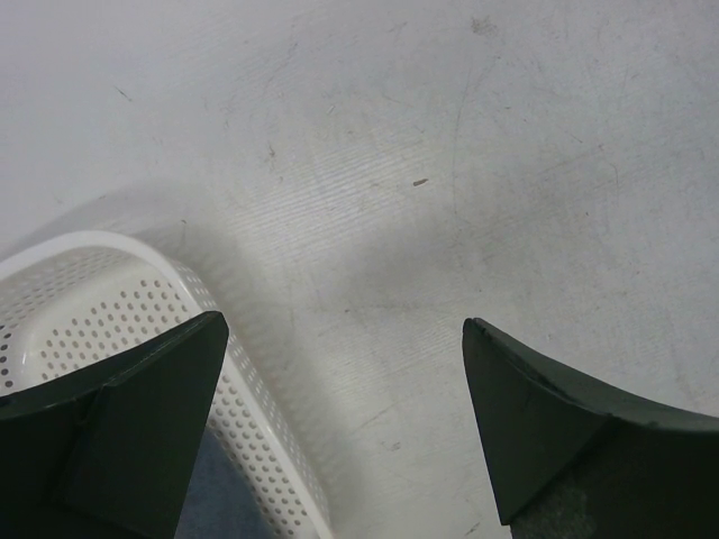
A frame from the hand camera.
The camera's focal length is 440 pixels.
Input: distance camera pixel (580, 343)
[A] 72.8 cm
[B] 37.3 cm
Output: [B]
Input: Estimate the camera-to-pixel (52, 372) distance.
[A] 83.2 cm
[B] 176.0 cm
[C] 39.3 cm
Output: [C]
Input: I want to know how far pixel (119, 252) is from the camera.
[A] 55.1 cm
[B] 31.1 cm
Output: [B]
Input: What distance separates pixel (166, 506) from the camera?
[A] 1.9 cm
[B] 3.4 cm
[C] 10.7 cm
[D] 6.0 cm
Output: [C]
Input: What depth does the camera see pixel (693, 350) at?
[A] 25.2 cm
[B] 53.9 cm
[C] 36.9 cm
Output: [C]
